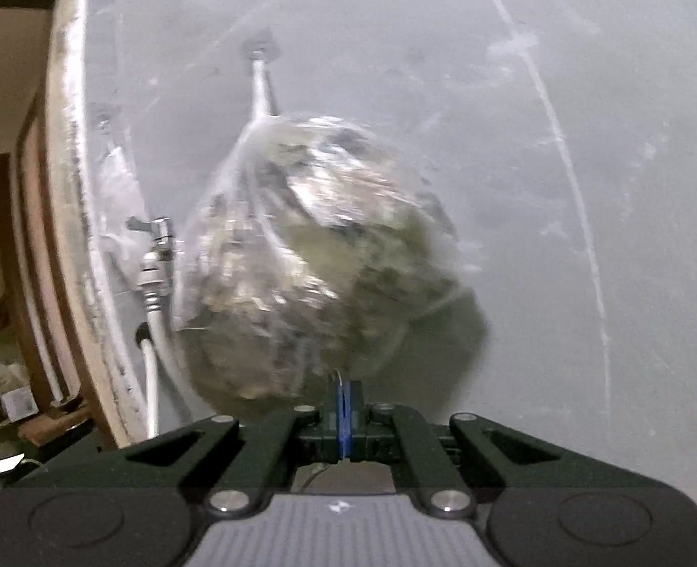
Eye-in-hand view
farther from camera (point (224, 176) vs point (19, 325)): point (19, 325)
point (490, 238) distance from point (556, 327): 0.099 metres
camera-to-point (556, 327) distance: 0.297 metres
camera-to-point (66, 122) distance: 0.478 metres
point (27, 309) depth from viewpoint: 1.134 metres
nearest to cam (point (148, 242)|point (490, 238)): point (490, 238)
